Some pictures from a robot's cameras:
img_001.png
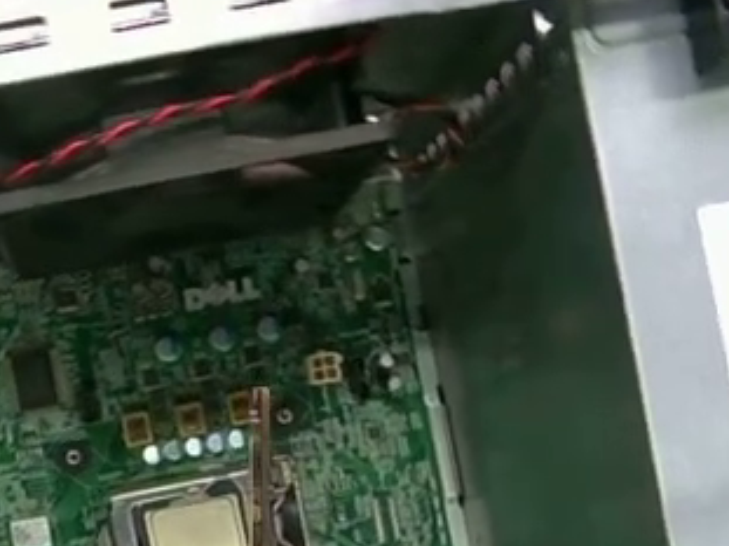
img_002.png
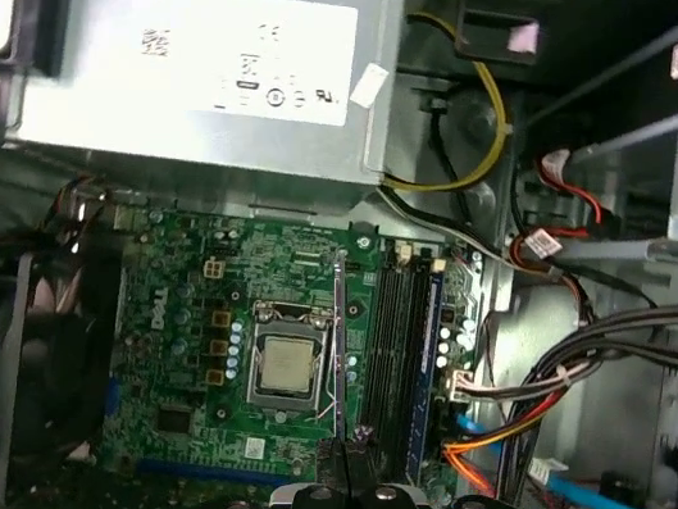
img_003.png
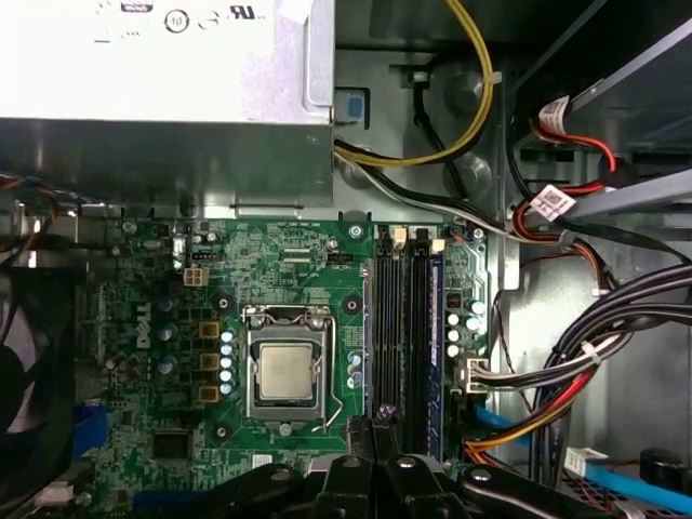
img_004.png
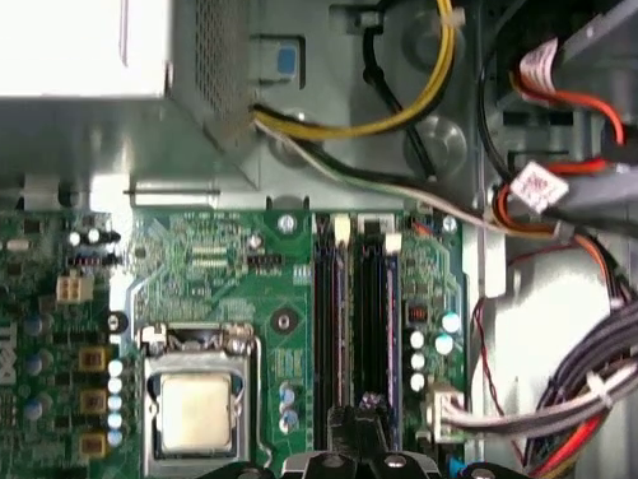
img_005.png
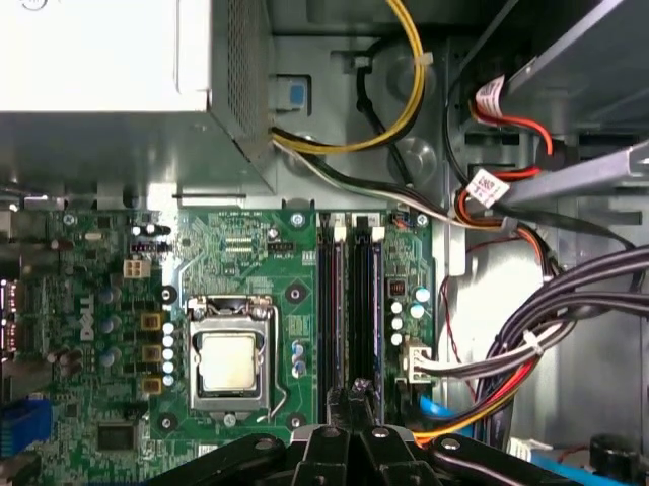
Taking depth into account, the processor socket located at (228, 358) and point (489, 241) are 173 mm apart.
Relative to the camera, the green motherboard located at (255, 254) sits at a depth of 235 mm.
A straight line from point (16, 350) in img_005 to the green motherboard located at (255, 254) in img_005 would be 146 mm long.
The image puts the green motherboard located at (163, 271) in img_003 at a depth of 250 mm.
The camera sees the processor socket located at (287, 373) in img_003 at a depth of 246 mm.
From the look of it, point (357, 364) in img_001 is 329 mm from the camera.
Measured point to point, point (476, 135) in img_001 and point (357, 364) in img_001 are 98 mm apart.
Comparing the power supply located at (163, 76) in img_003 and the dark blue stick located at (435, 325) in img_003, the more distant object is the dark blue stick.
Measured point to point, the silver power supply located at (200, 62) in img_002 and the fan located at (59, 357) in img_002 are 136 mm apart.
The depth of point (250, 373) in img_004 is 220 mm.
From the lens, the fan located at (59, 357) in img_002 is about 209 mm away.
